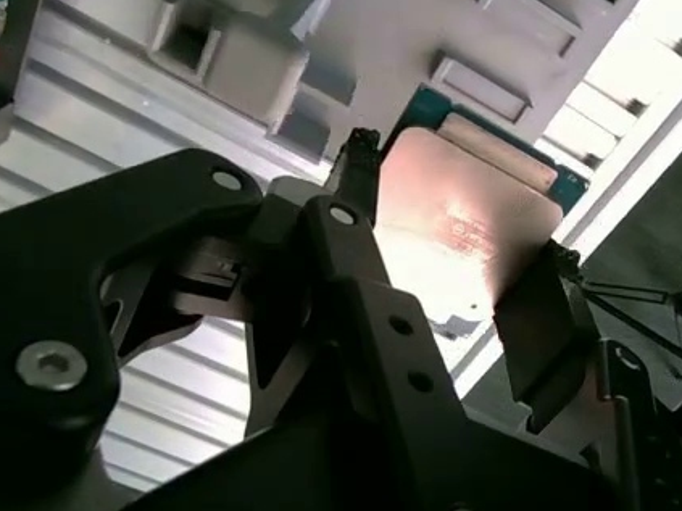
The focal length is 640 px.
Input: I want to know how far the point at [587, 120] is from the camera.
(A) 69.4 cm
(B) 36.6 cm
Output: (B)
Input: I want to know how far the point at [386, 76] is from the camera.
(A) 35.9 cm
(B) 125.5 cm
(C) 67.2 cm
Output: (A)
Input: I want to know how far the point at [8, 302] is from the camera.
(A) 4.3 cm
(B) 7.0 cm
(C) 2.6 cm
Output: (B)
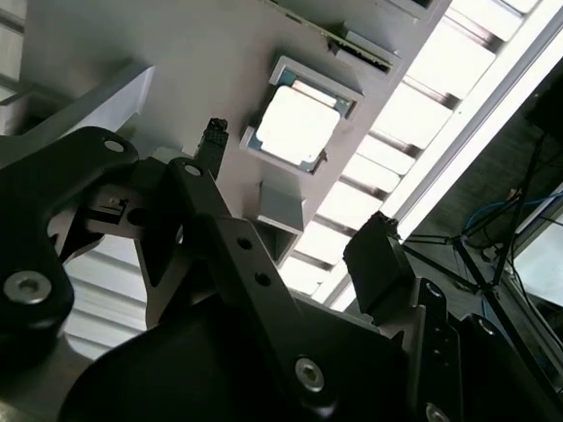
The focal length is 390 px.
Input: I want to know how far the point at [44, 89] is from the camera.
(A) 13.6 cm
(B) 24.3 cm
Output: (B)
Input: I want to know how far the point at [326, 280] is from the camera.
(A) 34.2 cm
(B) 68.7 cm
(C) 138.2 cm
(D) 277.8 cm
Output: (A)
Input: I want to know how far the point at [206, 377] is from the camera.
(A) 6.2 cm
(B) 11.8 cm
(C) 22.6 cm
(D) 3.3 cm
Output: (A)
